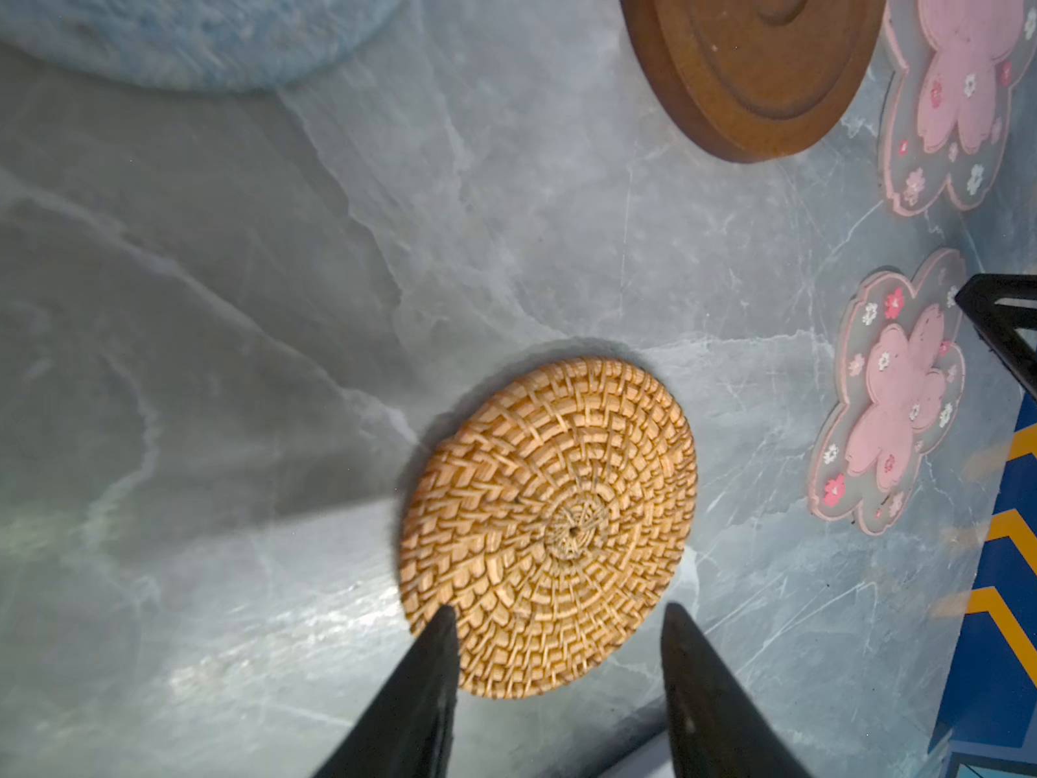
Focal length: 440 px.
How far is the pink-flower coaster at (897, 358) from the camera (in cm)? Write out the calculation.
Actual size ≈ 14.3 cm
Edge pixels: (863, 529), (925, 262)
Size in the image = √((925 - 863)² + (529 - 262)²) = 274 px
Distance = focal length · actual size / size in the image = 440 · 14.3 / 274 = 23.0 cm
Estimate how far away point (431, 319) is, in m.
0.11
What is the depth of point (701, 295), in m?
0.15
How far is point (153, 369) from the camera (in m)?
0.09
